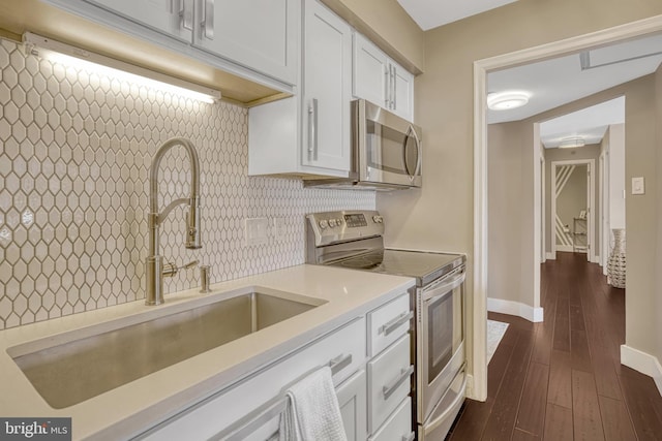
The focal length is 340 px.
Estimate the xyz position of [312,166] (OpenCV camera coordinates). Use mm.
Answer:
(-79, -234, 1492)

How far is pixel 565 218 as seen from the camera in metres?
8.52

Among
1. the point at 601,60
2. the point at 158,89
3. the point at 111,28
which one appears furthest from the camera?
the point at 601,60

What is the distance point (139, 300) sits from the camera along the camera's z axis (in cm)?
120

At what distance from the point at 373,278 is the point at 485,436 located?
3.66ft

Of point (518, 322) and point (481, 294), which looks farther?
point (518, 322)

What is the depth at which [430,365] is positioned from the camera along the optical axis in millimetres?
1642

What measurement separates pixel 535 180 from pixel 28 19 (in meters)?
3.96

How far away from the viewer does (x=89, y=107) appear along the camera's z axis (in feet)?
3.52

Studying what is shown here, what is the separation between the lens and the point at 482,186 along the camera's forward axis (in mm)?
2123

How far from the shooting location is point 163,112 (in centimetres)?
127

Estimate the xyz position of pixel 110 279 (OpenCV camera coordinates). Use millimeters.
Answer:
(-726, 194, 1128)

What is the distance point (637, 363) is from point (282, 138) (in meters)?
2.98

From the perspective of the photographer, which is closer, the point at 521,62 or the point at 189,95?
the point at 189,95

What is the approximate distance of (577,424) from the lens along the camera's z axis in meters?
1.88

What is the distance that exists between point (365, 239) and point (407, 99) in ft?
3.19

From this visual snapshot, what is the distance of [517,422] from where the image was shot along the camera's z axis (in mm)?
1914

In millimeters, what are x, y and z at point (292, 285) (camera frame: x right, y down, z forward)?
(-160, 268, 1410)

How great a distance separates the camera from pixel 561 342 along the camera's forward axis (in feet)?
9.86

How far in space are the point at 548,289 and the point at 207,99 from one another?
5.19 metres

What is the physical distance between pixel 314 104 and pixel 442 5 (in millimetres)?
1202

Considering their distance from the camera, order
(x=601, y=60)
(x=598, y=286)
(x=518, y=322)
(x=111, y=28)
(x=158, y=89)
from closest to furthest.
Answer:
(x=111, y=28)
(x=158, y=89)
(x=601, y=60)
(x=518, y=322)
(x=598, y=286)

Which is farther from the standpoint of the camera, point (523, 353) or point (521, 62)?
point (523, 353)
